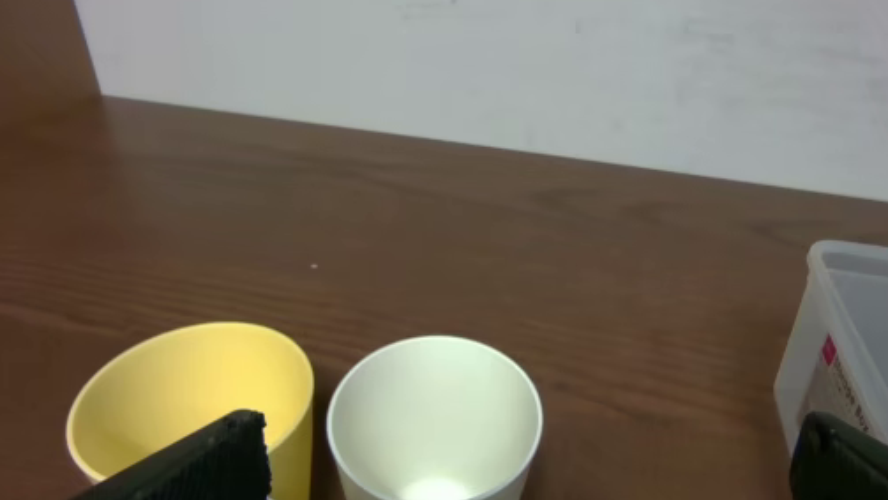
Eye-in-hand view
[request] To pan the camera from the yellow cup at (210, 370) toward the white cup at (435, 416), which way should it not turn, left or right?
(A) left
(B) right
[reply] (A)
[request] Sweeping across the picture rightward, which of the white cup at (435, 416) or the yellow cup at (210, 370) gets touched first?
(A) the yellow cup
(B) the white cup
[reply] (A)
